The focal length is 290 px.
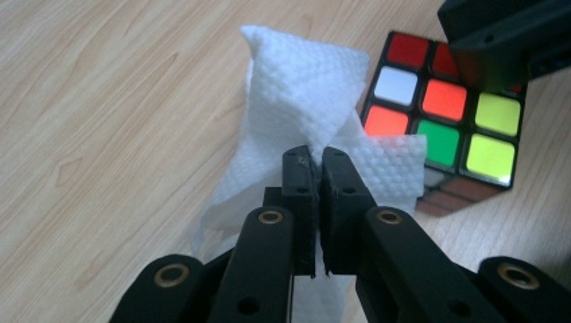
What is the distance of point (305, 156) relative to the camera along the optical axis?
0.082 meters

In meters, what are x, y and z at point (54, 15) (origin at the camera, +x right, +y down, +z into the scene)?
(-0.180, -0.114, 0.226)

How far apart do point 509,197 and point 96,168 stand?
233mm

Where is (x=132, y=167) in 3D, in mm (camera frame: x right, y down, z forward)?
(-92, 3, 175)

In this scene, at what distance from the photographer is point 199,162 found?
172 millimetres

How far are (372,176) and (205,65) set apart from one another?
5.77 inches

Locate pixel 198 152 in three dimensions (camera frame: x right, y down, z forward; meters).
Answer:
(-0.052, -0.005, 0.174)

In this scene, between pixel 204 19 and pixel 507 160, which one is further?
pixel 204 19

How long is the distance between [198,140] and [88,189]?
71mm

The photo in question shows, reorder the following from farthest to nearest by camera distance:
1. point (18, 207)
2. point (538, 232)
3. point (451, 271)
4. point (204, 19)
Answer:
point (204, 19)
point (18, 207)
point (538, 232)
point (451, 271)

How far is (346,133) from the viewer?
0.095m

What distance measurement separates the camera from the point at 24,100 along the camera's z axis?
0.657ft

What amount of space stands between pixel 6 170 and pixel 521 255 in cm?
29.6

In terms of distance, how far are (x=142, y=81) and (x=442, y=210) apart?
0.645ft

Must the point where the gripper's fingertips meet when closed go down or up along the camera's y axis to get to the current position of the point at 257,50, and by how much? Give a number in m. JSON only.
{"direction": "up", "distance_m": 0.042}

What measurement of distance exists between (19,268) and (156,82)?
0.132 metres

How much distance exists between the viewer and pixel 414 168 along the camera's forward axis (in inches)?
3.74

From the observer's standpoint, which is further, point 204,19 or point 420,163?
point 204,19

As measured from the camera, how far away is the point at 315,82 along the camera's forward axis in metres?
0.091

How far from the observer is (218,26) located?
0.206 meters

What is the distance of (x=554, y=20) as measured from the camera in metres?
0.082

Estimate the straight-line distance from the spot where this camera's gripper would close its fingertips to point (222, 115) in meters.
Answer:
0.091

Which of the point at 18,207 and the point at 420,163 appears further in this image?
the point at 18,207

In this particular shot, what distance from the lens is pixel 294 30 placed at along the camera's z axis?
0.652ft

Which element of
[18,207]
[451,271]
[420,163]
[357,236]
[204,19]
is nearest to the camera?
[451,271]

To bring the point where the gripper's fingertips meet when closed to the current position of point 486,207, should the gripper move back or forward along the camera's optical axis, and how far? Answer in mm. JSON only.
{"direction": "forward", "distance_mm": 36}

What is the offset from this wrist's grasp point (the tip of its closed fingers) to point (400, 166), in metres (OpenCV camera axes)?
(0.028, -0.006, -0.018)
